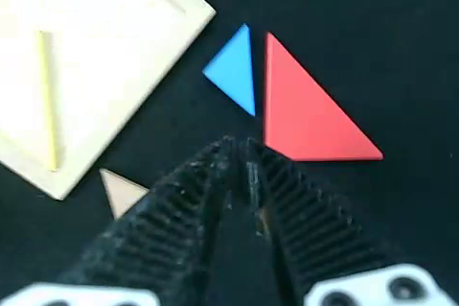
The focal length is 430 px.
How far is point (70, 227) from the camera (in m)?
0.22
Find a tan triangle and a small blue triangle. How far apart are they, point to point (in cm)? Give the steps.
Tan triangle: pixel (123, 193), depth ≈ 21.7 cm
Small blue triangle: pixel (230, 68), depth ≈ 22.8 cm
Offset across the image ≈ 8.1 cm
Depth offset = 22.8 − 21.7 = 1.1 cm
Straight-line distance = √(offset across the image² + depth offset²) = √(8.1² + 1.1²) = 8.2 cm
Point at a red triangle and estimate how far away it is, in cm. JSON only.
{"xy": [309, 128], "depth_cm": 24.1}
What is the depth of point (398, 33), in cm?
25.8
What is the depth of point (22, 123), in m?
0.21
